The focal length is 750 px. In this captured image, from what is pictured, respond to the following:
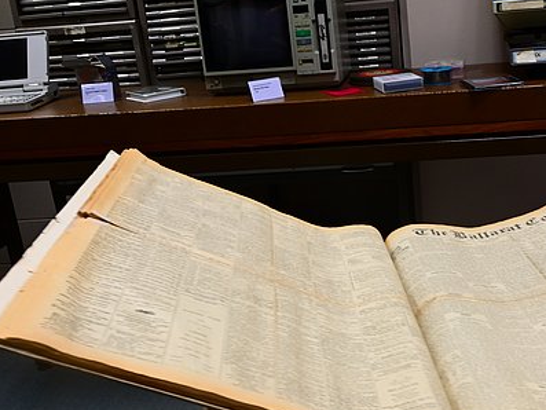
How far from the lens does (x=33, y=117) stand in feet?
6.01

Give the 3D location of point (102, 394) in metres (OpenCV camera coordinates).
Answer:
(-0.46, 0.53, 2.17)

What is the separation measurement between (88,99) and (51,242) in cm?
156

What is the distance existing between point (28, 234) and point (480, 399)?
2713 mm

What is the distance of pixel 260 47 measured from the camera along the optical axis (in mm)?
1958

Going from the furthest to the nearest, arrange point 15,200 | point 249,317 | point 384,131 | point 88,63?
point 15,200
point 88,63
point 384,131
point 249,317

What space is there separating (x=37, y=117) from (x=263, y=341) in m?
1.48

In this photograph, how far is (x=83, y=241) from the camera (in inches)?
20.2

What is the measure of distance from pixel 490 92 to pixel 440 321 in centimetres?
120

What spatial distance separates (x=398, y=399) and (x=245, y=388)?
92mm

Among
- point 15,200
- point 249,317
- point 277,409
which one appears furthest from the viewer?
point 15,200

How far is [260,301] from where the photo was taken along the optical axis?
0.53 meters

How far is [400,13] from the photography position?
7.44 ft

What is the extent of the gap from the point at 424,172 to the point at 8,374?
141cm

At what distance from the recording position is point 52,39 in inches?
94.9

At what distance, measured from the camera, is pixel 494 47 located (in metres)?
2.26

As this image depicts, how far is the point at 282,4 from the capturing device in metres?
1.93

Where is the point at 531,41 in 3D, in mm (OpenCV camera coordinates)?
(625, -396, 1767)

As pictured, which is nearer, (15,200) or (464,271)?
(464,271)

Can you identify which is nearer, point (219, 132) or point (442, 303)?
point (442, 303)

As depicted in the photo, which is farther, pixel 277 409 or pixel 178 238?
pixel 178 238

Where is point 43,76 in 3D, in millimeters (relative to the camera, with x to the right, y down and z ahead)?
(-583, -331, 2075)

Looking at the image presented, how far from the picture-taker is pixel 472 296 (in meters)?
0.57
